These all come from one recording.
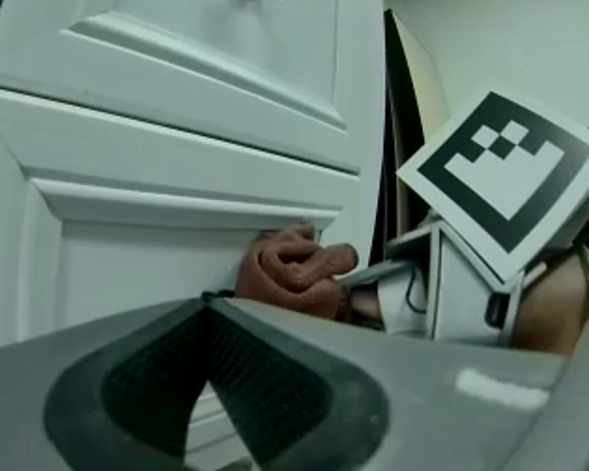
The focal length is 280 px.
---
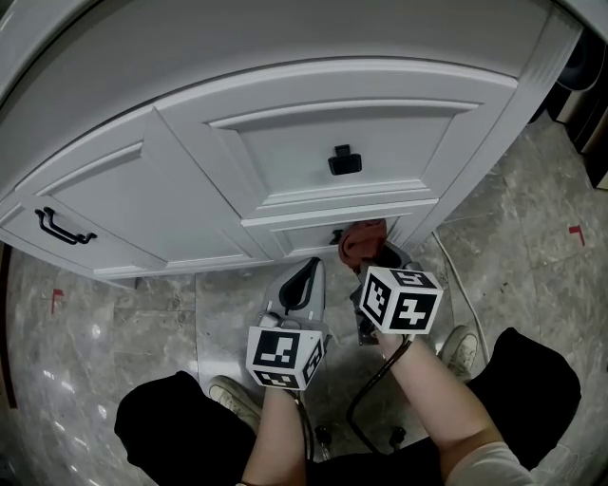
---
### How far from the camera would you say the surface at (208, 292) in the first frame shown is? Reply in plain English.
The surface at (208, 292) in the first frame shown sits about 17.0 cm away.

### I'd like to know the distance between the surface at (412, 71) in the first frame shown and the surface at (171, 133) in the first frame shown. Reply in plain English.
Around 191.9 cm.

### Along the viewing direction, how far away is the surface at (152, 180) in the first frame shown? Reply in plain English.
I'd estimate 12.0 cm.

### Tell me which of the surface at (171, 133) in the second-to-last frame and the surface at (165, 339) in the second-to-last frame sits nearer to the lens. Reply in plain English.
The nearer one is the surface at (165, 339) in the second-to-last frame.

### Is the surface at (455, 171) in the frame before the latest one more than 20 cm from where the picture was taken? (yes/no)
No.

